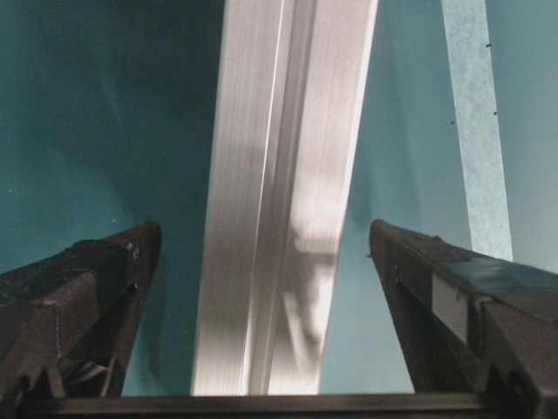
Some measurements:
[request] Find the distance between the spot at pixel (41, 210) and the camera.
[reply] 17.0 centimetres
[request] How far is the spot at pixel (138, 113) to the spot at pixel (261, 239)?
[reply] 5.4 centimetres
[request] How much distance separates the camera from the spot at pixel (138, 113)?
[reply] 16.0 centimetres
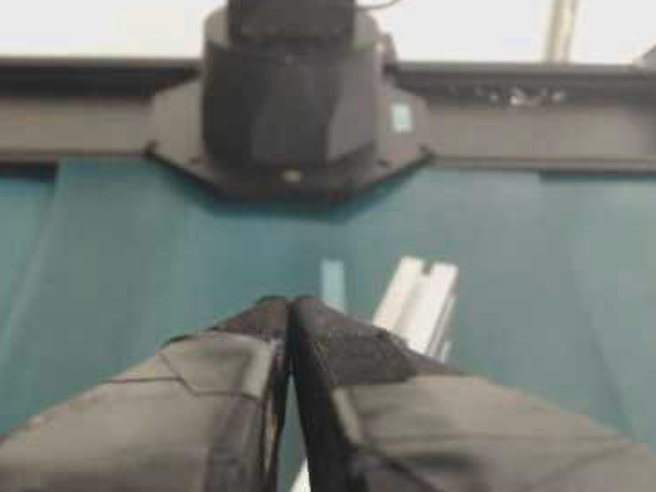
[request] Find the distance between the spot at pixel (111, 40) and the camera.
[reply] 125.7 centimetres
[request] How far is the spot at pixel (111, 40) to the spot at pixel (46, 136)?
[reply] 48.4 centimetres
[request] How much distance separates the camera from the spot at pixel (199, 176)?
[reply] 72.6 centimetres
